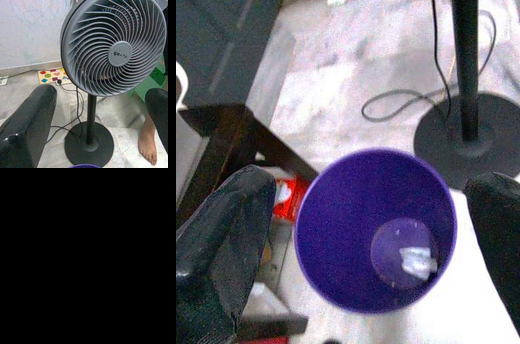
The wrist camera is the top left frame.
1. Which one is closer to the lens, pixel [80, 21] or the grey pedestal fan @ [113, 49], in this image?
Pixel [80, 21]
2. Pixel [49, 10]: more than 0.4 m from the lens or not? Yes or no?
Yes
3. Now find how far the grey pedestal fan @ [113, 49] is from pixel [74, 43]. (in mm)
87 mm
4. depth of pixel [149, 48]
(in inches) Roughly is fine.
13 in
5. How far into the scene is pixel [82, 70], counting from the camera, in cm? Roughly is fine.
33 cm
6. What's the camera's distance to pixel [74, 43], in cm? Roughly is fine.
29 cm
